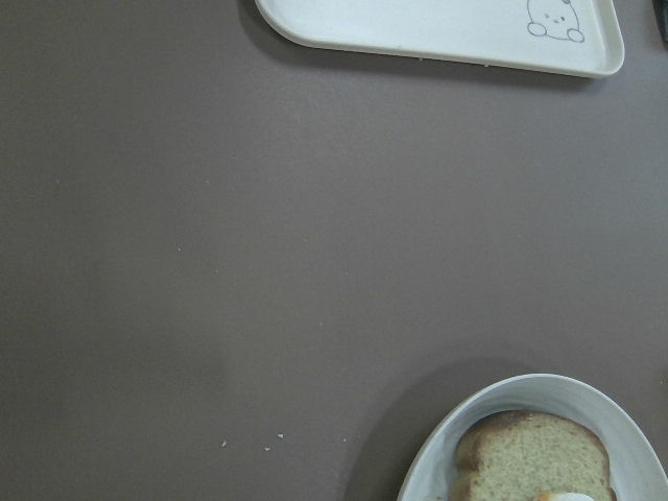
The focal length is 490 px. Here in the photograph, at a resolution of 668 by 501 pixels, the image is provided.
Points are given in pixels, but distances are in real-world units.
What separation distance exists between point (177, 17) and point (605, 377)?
0.358 metres

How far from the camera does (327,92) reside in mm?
300

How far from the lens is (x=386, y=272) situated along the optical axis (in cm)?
28.9

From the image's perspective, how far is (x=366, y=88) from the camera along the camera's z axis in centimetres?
31.1

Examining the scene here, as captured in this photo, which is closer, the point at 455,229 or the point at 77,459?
the point at 77,459

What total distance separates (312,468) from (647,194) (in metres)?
0.338

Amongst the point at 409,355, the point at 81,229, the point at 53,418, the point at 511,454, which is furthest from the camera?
the point at 409,355

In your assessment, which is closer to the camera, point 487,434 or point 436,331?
point 487,434

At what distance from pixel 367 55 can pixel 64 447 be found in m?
0.277

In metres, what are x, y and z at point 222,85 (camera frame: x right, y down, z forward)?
(-0.063, -0.095, 0.275)

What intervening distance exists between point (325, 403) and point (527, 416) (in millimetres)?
114

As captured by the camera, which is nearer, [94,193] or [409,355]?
[94,193]

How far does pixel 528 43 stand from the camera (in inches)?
14.66

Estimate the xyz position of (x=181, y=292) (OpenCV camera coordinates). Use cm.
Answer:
(-7.7, 2.0, 24.4)

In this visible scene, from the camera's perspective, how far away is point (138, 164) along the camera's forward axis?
25.0 centimetres

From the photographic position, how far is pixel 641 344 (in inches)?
13.93

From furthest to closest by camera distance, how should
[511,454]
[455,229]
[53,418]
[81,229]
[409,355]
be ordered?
[455,229] > [409,355] > [511,454] > [81,229] > [53,418]

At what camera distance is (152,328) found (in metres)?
0.236

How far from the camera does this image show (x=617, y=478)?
306mm

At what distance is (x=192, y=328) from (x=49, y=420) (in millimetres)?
72

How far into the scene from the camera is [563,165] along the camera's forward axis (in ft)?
1.186

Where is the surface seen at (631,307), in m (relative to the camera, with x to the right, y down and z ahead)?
(0.220, 0.040, 0.358)

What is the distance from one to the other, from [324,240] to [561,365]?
18.2 centimetres
